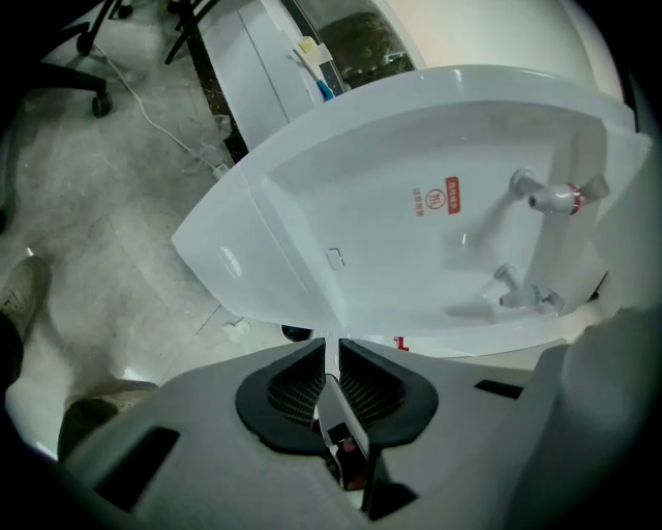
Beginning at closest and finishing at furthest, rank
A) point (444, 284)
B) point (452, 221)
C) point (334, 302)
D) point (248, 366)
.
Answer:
point (248, 366) < point (452, 221) < point (444, 284) < point (334, 302)

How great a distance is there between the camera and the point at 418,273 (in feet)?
0.562

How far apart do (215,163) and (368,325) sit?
25.47 inches

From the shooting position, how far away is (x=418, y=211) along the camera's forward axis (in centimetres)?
13.0

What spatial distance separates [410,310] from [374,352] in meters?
0.162

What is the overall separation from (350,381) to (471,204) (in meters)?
0.172

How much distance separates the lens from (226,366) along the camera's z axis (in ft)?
0.214

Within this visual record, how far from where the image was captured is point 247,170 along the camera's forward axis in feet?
0.406

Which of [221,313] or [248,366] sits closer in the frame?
[248,366]

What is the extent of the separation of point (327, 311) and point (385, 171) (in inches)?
7.58

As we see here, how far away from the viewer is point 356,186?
13.5 cm

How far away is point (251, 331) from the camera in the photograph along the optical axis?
1.684 ft

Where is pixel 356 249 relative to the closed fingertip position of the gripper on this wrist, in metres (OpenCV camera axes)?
(0.023, -0.068, 0.070)

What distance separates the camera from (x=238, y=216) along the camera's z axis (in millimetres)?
162

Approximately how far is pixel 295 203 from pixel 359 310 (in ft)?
0.609

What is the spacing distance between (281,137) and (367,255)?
145mm

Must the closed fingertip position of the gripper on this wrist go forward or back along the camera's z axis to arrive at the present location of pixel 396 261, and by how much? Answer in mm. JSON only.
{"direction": "forward", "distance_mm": 61}

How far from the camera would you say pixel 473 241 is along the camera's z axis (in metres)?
0.125

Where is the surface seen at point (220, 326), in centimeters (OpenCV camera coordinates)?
(-35.0, 20.7, 42.4)

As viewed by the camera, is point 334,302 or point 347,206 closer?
point 347,206

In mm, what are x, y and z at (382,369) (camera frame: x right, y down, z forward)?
(24, 48, 60)

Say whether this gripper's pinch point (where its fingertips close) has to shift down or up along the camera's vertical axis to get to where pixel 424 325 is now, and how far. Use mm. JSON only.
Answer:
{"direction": "down", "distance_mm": 37}

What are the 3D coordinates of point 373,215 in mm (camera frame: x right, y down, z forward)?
(44, -46, 148)

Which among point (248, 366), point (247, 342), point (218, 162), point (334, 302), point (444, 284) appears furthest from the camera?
point (247, 342)

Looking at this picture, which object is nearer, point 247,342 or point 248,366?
point 248,366

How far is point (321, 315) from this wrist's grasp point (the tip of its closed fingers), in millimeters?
134

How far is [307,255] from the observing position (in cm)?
17.9
